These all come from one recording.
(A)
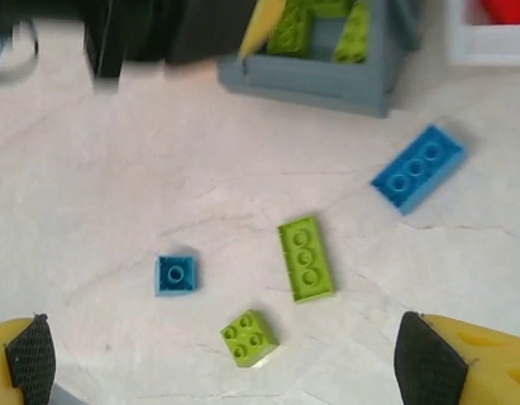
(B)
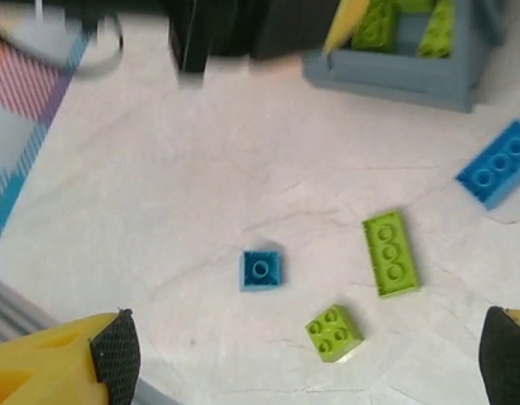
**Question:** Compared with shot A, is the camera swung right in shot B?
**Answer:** No.

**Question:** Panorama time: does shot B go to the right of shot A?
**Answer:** No.

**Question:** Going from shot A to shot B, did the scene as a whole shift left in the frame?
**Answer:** No.

